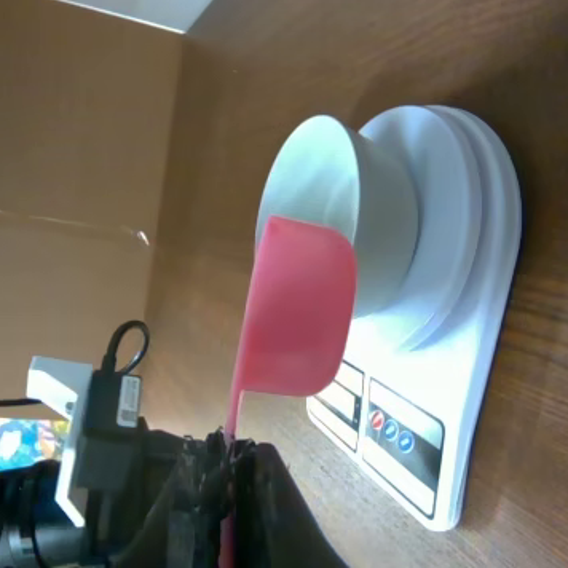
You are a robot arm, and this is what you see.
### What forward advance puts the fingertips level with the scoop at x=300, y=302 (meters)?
0.030m

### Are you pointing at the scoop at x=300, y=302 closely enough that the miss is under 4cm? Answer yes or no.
yes

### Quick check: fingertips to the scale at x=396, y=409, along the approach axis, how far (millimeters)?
167mm

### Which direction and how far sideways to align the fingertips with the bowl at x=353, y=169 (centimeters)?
right by 5.2cm

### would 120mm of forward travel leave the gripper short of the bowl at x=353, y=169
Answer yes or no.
yes

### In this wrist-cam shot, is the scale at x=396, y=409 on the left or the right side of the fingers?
right

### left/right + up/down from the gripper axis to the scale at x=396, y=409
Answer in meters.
right by 0.088m, down by 0.119m

